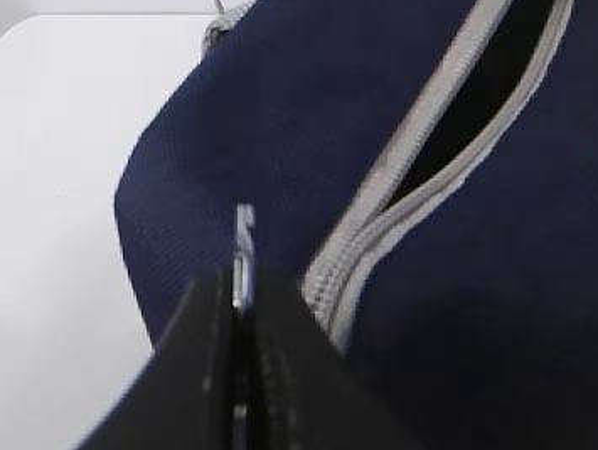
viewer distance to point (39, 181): 604 millimetres
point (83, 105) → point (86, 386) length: 297 millimetres
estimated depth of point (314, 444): 78 millimetres
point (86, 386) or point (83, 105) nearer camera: Point (86, 386)
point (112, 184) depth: 576 millimetres
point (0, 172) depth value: 627 millimetres
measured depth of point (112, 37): 742 millimetres
